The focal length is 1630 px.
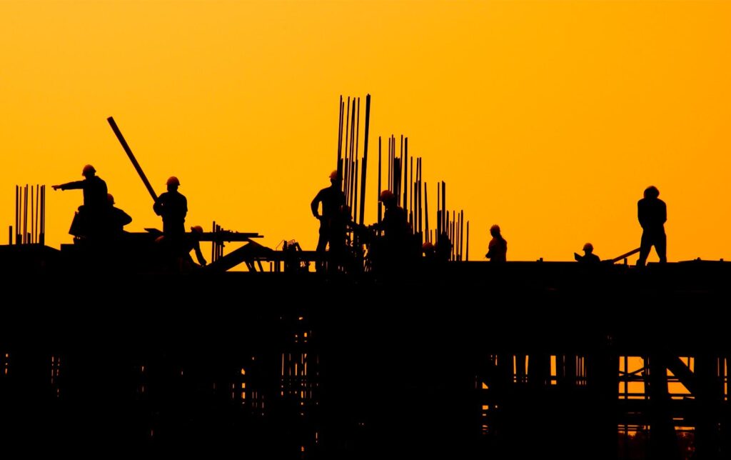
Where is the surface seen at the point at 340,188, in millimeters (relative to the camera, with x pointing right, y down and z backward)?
(-424, -699, -27203)

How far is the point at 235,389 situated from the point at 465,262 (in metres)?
5.10

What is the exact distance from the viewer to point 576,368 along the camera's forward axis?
30.7 m

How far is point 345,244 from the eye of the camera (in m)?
27.0

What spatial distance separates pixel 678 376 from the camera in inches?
874

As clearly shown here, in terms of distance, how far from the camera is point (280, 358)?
27.9 m

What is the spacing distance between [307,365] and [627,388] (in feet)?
21.1

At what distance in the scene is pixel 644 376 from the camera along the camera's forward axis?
3072 cm

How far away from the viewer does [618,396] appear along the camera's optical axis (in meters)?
25.5

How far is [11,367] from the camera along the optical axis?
2492 centimetres

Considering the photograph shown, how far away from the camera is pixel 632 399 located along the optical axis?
23.5 meters

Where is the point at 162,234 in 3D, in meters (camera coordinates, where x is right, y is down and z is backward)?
(-3.25, 0.07, -26.00)

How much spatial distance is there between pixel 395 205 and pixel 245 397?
5.33 meters

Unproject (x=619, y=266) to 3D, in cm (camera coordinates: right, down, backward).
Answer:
(350, 51, -2242)

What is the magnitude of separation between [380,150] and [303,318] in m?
7.42

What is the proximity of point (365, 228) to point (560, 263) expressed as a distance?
363 centimetres

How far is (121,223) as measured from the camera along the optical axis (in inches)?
990
